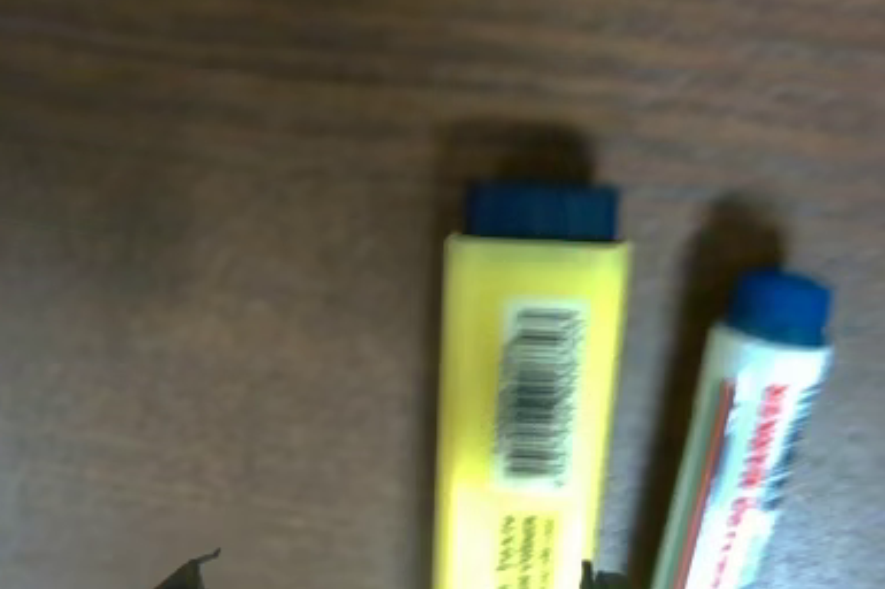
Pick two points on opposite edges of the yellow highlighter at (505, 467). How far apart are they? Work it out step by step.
Actual size: about 2.5 cm
Edges: (440, 465), (603, 471)
Size in pixels = sqrt((603 - 440)^2 + (471 - 465)^2) = 163 px
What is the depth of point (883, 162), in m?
0.110
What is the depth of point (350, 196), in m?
0.119
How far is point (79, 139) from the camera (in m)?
0.121
